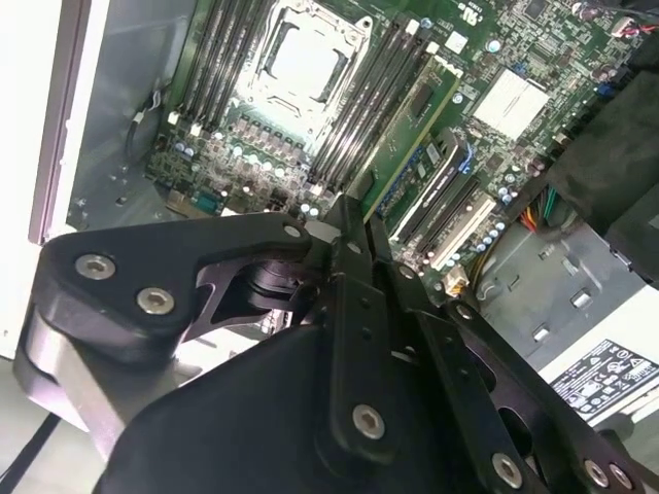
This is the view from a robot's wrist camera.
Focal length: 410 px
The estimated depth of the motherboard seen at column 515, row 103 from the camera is 32 centimeters.
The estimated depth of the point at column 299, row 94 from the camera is 33 centimeters.
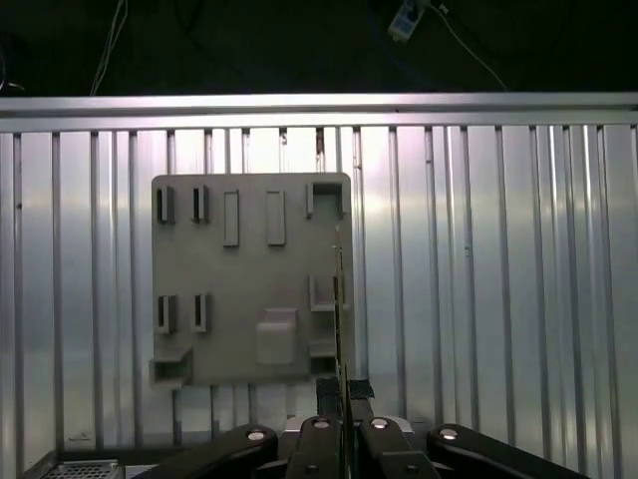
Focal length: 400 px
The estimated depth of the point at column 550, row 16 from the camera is 132 centimeters.
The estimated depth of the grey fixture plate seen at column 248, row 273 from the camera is 41 centimeters.
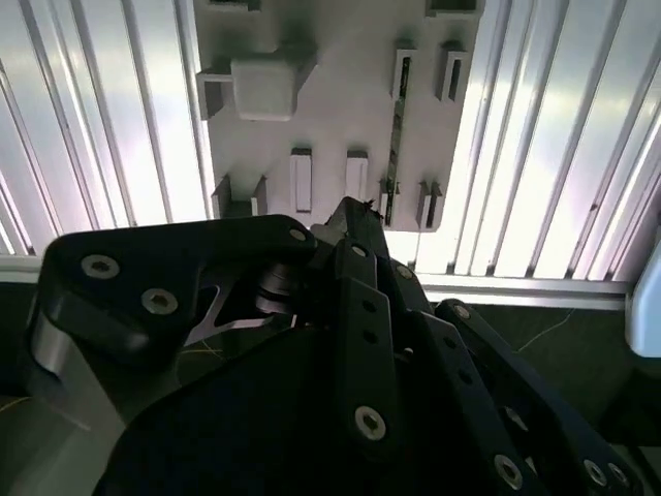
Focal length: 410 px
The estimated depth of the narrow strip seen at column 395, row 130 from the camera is 33 centimeters.
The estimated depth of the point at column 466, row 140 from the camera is 34 centimeters.
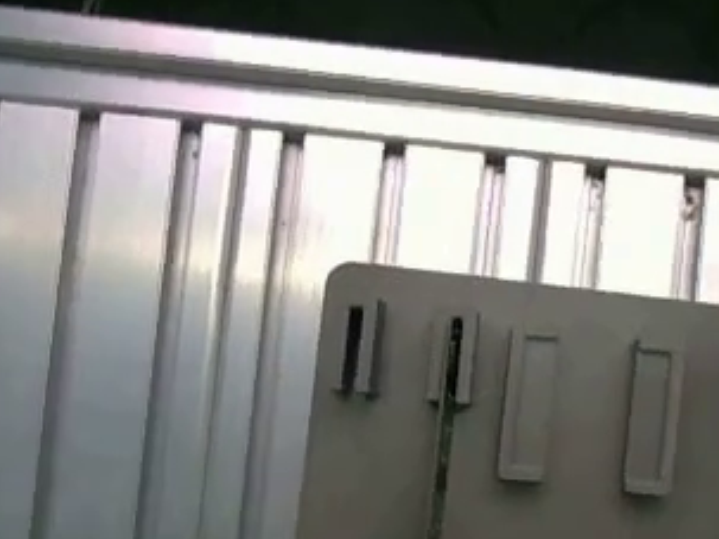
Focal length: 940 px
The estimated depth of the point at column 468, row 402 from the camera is 33 centimeters.
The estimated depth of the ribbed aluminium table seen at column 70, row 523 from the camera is 37 centimeters.
